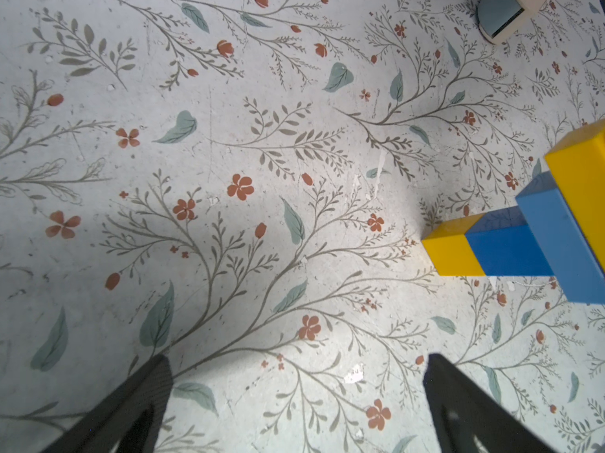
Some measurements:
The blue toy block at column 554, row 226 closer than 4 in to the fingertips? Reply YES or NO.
NO
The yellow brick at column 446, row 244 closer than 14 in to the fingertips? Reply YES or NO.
YES
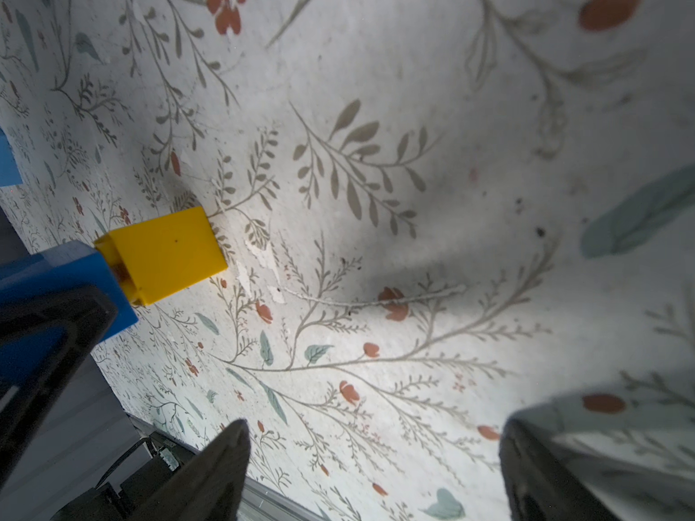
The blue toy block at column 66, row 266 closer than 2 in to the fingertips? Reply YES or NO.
NO
